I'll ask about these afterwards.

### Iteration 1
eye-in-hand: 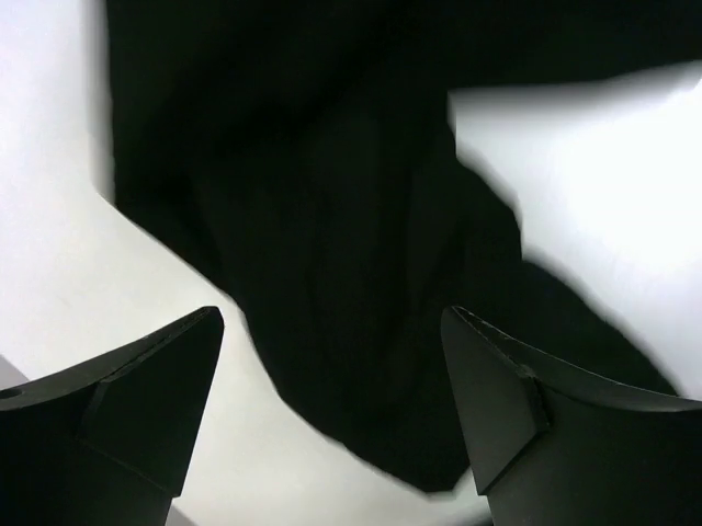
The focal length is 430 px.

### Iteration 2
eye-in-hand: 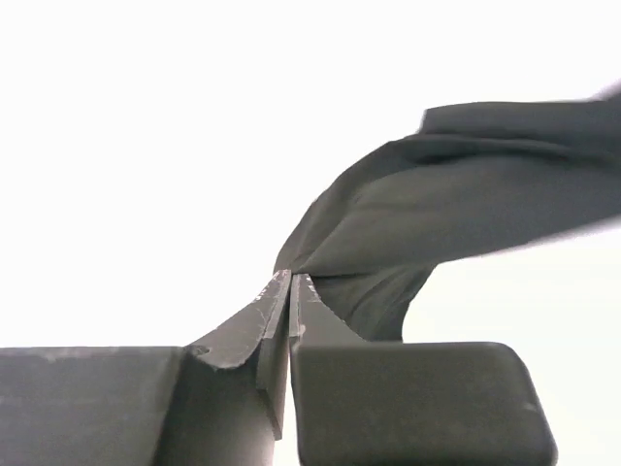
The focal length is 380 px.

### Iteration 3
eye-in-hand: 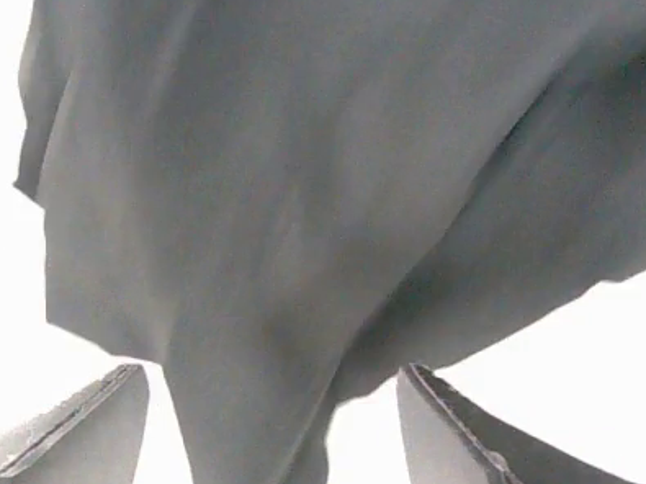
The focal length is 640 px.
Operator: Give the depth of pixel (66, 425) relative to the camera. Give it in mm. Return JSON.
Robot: {"estimate_mm": 97}
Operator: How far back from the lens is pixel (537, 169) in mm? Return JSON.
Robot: {"estimate_mm": 192}
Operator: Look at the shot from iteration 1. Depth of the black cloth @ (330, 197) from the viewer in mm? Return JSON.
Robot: {"estimate_mm": 252}
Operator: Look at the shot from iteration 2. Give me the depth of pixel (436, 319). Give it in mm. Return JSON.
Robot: {"estimate_mm": 385}
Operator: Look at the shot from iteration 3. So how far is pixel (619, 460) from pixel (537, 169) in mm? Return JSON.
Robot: {"estimate_mm": 114}
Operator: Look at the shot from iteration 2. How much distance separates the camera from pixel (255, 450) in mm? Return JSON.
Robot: {"estimate_mm": 66}
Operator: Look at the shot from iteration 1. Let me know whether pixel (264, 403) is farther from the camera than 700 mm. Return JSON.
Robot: {"estimate": false}
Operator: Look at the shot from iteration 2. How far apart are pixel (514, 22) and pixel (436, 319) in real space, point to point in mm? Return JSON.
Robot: {"estimate_mm": 288}
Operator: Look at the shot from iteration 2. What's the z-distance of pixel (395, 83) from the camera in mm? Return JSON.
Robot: {"estimate_mm": 418}
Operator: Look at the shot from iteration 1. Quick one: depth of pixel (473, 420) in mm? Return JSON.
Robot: {"estimate_mm": 116}
